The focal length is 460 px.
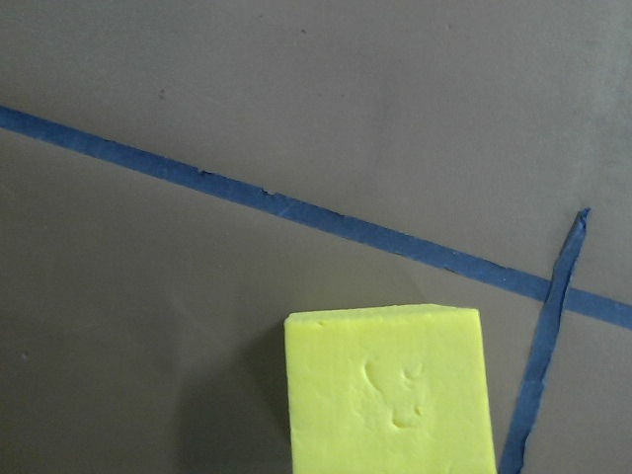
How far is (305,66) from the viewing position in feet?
0.690

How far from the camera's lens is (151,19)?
214mm

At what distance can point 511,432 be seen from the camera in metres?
0.192

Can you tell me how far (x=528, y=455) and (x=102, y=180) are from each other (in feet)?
0.719

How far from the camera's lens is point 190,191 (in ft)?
0.672

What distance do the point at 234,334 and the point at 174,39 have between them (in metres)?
0.138

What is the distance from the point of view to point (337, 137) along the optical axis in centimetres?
20.7

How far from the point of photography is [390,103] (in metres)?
0.208

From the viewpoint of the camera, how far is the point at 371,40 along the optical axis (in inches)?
8.32

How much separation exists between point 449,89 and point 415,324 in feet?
0.398

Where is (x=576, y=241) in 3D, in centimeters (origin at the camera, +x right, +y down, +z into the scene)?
(11.3, 0.1, 20.0)

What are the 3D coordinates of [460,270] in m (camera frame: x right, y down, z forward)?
(0.063, 0.013, 0.199)

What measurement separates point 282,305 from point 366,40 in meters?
0.126

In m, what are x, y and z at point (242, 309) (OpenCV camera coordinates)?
(-0.032, 0.030, 0.199)

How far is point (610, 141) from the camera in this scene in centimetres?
20.5

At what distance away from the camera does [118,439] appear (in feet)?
0.636

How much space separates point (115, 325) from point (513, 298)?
0.172m
